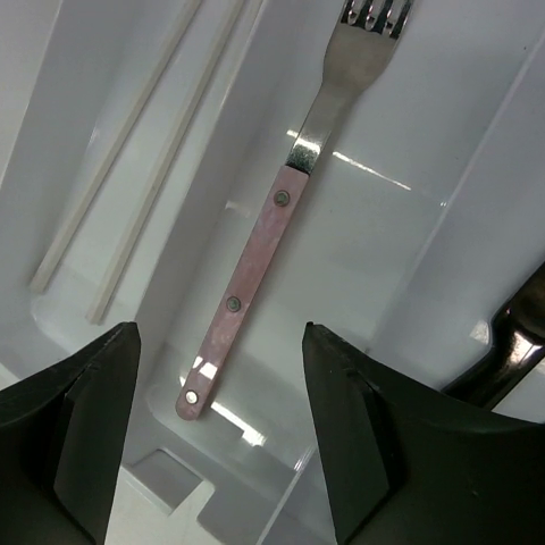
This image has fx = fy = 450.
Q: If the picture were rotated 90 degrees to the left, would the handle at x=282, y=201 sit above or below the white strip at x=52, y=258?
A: above
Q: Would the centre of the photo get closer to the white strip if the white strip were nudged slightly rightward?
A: yes
